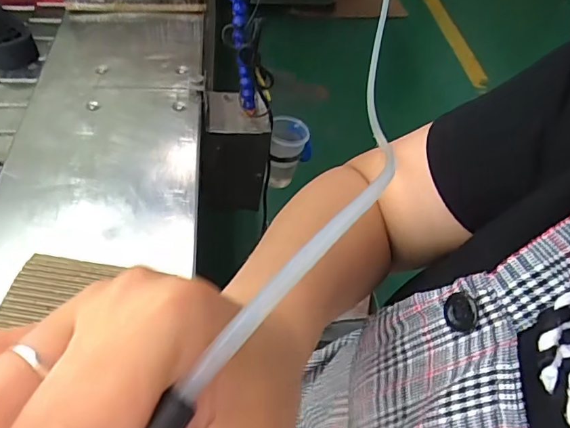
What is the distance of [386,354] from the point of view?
27.2 centimetres

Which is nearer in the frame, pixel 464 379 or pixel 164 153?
pixel 464 379

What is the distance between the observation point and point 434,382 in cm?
23.7

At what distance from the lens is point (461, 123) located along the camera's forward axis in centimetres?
31.0

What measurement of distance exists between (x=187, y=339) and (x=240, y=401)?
2.8 cm

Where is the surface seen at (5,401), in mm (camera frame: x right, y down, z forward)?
(-71, 48, 121)

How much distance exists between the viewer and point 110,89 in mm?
713

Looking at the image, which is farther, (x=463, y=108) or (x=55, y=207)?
(x=55, y=207)

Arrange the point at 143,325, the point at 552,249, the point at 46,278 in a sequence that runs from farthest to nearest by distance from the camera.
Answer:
the point at 46,278, the point at 552,249, the point at 143,325

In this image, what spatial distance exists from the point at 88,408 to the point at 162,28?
86.1 centimetres

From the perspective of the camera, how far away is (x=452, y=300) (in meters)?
0.241

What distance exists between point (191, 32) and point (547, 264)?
780 millimetres

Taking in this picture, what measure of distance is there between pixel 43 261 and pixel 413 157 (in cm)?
40.0

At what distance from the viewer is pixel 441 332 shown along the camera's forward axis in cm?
24.6

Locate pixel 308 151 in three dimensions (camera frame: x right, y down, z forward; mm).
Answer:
(42, -113, 865)

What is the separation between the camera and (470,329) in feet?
0.766

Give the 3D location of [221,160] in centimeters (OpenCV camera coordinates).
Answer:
(-10.5, -8.9, 79.0)

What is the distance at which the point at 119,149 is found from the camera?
62.9 centimetres

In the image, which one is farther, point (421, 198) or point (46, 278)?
point (46, 278)

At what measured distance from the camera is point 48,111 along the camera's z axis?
66.7cm

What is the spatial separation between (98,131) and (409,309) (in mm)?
528

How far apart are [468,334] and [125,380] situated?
0.586ft

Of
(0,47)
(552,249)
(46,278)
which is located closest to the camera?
(552,249)
